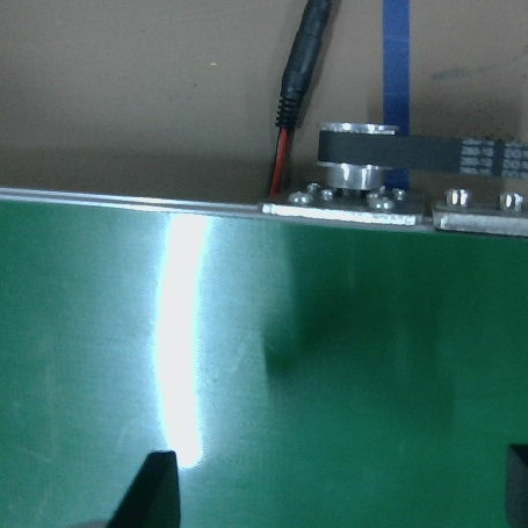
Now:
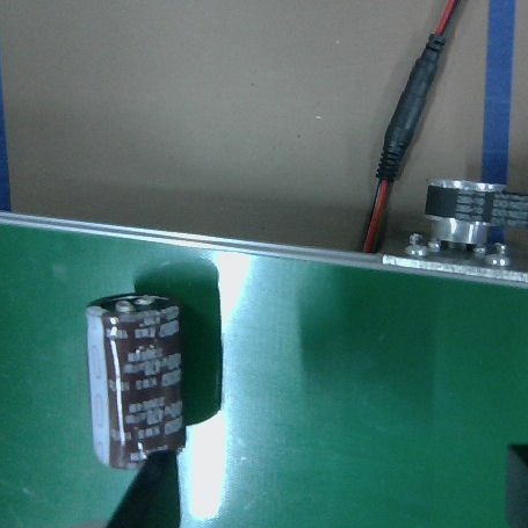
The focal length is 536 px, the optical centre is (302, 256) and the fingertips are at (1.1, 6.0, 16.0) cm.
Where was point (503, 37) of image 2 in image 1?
out of view
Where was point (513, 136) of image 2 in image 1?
[413, 76]
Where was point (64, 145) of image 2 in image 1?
out of view
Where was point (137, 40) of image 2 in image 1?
out of view
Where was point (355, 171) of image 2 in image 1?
[255, 120]
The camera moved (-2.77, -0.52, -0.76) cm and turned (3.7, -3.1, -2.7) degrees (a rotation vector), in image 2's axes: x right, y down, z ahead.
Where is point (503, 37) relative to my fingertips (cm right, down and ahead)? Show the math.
Match in image 1: out of view, so can't triangulate
Depth ≈ 21.2 cm
Right of the camera = (x - centre x) · depth / focal length = (503 - 302) · 21.2 / 536 = 7.9 cm
Down from the camera = (y - centre y) · depth / focal length = (37 - 256) · 21.2 / 536 = -8.7 cm
Offset = (right, down, depth) - fingertips = (7.9, -8.7, 21.2) - (1.1, 6.0, 16.0) = (6.8, -14.7, 5.2) cm
Would the fingertips close on that exact spot? no
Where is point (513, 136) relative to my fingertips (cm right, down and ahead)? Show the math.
Match in image 1: (413, 76)
Lens distortion: small
With the camera's turn undone = (413, 76) rotated by (-3.7, 3.1, 2.7) degrees = (449, 118)
Parallax in x = 449 - 513 = -64 px
Pixels from centre = 449 - 302 = 147 px
Depth = (focal length · move right - pixels from centre · move ahead) / parallax = (536 · (-2.77) - 147 · (-0.76)) / (-64) = (-1484.72 - (-111.72)) / (-64) = -1373 / (-64) = 21.5 cm
Right of the camera = (x - centre x) · depth / focal length = (513 - 302) · 21.5 / 536 = 8.5 cm
Down from the camera = (y - centre y) · depth / focal length = (136 - 256) · 21.5 / 536 = -4.8 cm
Offset = (right, down, depth) - fingertips = (8.5, -4.8, 21.5) - (1.1, 6.0, 16.0) = (7.4, -10.8, 5.5) cm
Would the fingertips close on that exact spot? no
